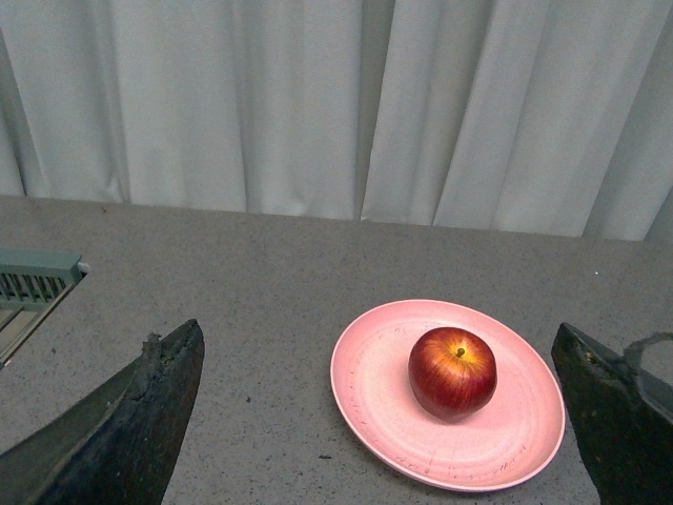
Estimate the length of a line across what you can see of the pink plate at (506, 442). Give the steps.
Actual size ≈ 22.1 cm
Edges: (339, 341), (556, 450)
Apparent size = sqrt((556 - 339)^2 + (450 - 341)^2) = 243 px
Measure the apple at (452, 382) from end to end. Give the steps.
Actual size ≈ 8.4 cm
Edges: (452, 327), (452, 421)
Apparent size = 421 - 327 = 94 px
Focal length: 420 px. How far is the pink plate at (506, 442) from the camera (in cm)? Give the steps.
Distance = focal length * actual size / apparent size = 420 * 22.1 / 243 = 38.2 cm
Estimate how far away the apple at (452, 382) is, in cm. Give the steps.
Distance = focal length * actual size / apparent size = 420 * 8.4 / 94 = 37.5 cm
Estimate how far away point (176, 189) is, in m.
0.720
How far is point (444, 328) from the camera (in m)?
0.405
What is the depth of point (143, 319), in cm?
50.0
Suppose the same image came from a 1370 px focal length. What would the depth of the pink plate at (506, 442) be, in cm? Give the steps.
Distance = focal length * actual size / apparent size = 1370 * 22.1 / 243 = 124.6 cm
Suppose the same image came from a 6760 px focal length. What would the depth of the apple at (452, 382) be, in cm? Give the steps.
Distance = focal length * actual size / apparent size = 6760 * 8.4 / 94 = 604.1 cm
